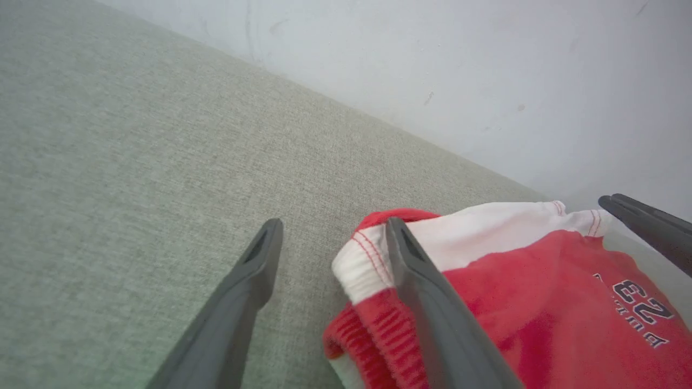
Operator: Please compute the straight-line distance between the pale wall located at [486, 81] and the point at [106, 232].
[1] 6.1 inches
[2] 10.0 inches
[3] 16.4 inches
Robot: 3
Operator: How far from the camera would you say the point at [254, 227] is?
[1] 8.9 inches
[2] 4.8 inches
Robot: 2
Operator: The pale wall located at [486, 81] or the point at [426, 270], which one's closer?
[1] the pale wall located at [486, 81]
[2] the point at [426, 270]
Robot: 2
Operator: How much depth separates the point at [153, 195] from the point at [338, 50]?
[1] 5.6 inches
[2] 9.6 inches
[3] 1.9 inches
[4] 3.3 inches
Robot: 2
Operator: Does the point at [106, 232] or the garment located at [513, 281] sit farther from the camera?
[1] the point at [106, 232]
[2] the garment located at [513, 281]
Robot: 2
